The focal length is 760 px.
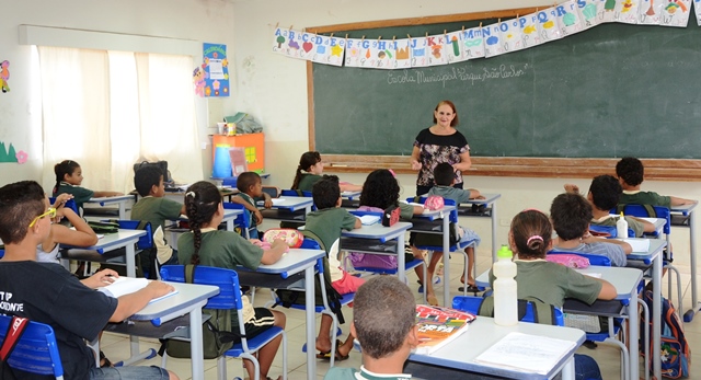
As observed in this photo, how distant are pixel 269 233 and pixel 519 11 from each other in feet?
13.8

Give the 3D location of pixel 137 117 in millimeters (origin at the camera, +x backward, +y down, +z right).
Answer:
(-8062, -766, -2259)

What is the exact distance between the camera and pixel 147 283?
10.0 feet

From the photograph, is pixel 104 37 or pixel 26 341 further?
pixel 104 37

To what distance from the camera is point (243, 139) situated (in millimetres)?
8703

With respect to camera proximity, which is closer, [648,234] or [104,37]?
[648,234]

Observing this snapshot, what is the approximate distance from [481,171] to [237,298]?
15.8 ft

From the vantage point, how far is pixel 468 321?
2.50m

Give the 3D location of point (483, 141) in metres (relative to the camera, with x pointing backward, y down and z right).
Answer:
(-7.67, -0.49, 1.34)

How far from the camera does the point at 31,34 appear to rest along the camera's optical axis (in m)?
6.86

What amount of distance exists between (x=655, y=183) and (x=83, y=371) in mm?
5614

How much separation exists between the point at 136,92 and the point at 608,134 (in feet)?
15.7

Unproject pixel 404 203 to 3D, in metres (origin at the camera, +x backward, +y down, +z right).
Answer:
(-5.24, 0.09, 0.37)

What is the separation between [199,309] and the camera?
9.71 ft

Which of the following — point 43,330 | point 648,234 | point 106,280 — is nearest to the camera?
point 43,330

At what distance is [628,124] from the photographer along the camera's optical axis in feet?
22.7

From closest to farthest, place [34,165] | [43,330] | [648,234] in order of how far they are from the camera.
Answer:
1. [43,330]
2. [648,234]
3. [34,165]

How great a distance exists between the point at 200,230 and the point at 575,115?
462cm

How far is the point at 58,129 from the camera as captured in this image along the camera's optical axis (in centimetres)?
726

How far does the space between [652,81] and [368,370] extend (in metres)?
5.70

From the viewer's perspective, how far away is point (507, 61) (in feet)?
24.3

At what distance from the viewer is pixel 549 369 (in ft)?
6.81

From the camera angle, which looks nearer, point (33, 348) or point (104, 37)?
point (33, 348)
